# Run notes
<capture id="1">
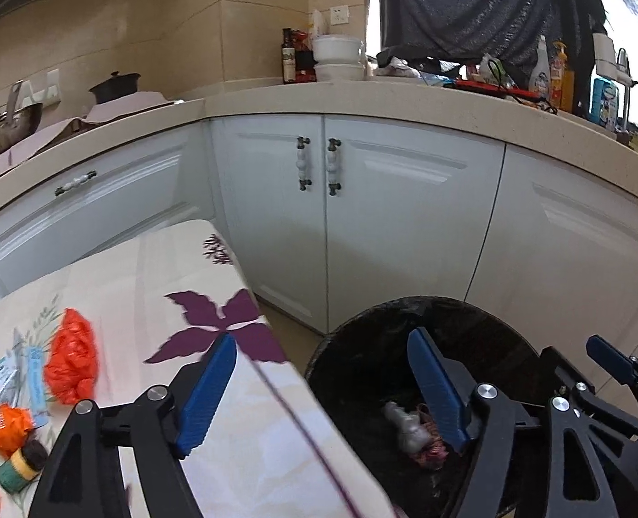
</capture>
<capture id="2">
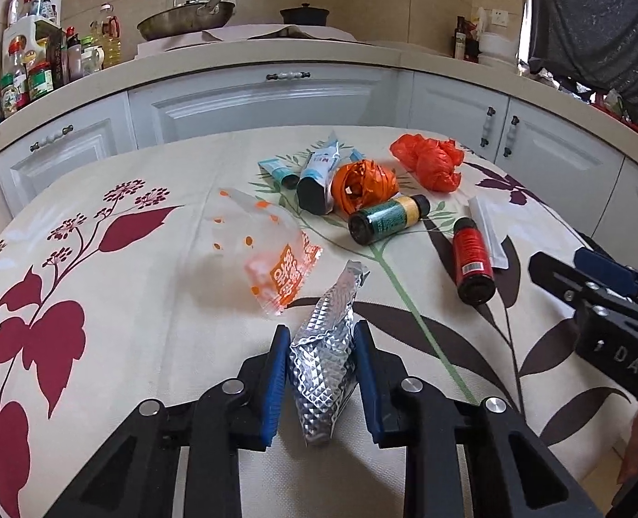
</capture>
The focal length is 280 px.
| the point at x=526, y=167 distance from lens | 556 millimeters |
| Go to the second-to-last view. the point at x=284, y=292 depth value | 884 millimeters |
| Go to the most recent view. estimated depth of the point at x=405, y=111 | 826 millimeters |
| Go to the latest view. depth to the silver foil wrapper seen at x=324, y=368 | 105 millimeters |
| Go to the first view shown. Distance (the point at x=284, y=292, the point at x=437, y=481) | 710 millimeters |
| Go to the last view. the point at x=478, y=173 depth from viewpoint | 316 millimeters |
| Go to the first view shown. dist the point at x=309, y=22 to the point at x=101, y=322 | 1192 millimeters |
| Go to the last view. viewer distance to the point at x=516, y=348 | 123 millimeters |
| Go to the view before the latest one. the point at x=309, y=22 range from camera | 829 millimeters |
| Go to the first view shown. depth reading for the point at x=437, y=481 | 245 millimeters |
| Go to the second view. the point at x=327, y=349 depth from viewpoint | 111 millimeters |
